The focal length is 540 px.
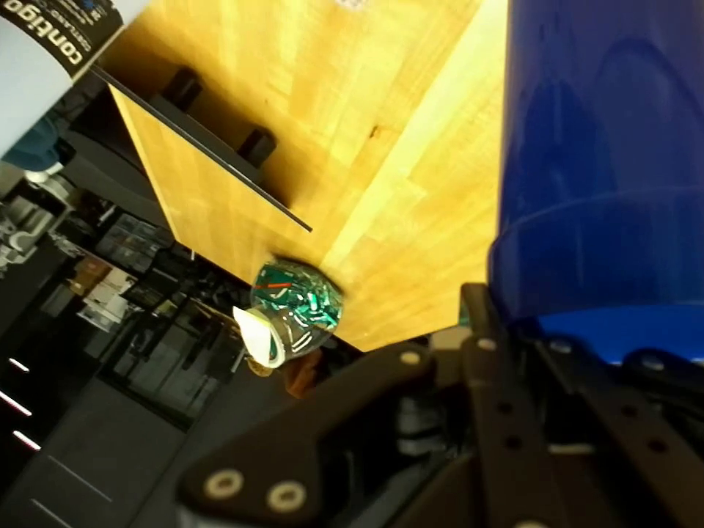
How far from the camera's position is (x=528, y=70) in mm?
159

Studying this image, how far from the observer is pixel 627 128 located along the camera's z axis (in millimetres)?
126

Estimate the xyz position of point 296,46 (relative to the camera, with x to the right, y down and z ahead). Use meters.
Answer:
(-0.044, -0.178, 0.444)

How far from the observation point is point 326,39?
0.414m

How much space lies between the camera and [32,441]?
5968mm

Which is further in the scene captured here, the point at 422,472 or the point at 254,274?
the point at 254,274

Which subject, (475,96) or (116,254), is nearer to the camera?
(475,96)

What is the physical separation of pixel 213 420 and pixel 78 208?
11.366ft

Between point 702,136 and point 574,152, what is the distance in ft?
0.096

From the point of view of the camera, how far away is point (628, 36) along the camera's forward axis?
139 mm

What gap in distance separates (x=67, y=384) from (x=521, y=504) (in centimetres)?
700.7

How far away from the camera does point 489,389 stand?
99 millimetres

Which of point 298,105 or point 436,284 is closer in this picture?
point 298,105

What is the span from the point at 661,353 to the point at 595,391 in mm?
30

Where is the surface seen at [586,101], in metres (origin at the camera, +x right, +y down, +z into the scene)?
(0.061, -0.043, 0.136)

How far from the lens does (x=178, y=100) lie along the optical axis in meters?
0.581

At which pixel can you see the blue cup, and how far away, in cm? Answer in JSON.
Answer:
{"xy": [632, 168], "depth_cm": 12.0}

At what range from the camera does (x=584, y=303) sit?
0.115m
